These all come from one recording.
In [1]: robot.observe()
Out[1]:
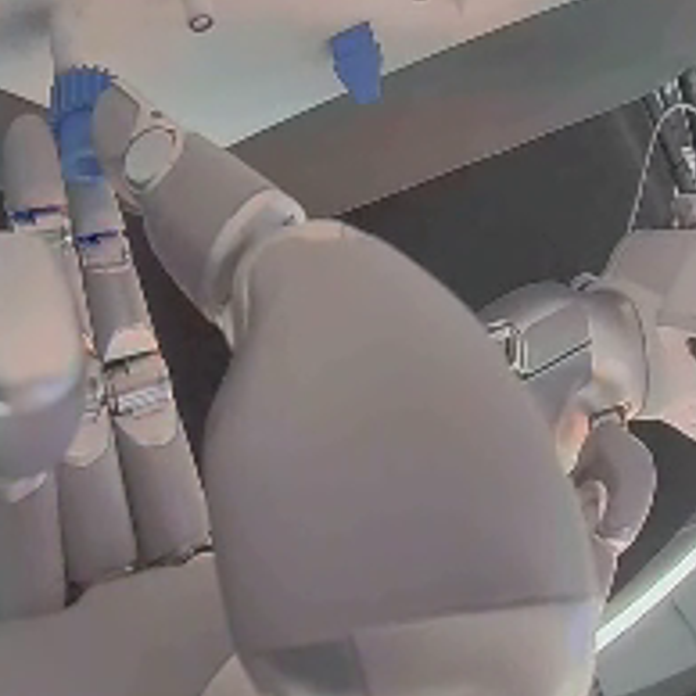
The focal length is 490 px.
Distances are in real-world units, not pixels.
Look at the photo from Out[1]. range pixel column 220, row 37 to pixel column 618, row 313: 8.0 inches
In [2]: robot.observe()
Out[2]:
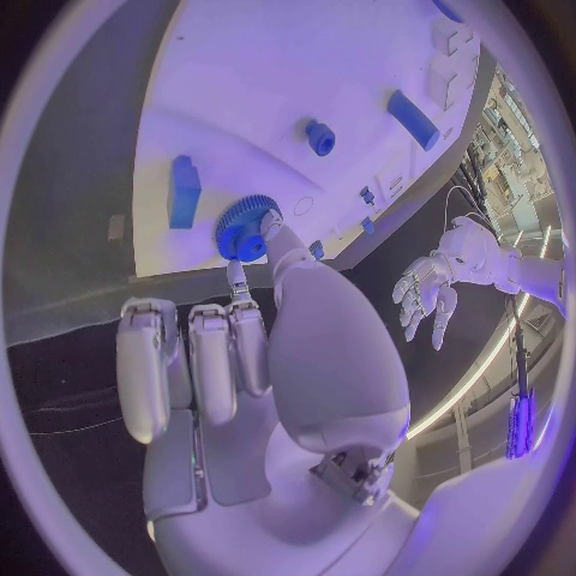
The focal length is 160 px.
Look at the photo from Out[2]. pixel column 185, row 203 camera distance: 2.5 inches
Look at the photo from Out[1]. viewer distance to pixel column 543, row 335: 8.1 inches
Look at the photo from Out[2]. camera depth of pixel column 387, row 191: 8.1 inches
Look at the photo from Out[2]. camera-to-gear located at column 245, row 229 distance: 4.7 inches
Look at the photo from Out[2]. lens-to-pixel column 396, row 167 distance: 6.4 inches
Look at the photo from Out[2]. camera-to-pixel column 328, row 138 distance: 2.7 inches
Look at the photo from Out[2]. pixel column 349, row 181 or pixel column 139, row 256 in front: pixel column 139, row 256
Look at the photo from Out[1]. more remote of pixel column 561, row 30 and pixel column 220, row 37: pixel column 561, row 30
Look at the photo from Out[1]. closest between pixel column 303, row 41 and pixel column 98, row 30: pixel column 98, row 30
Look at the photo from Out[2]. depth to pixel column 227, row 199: 4.1 inches
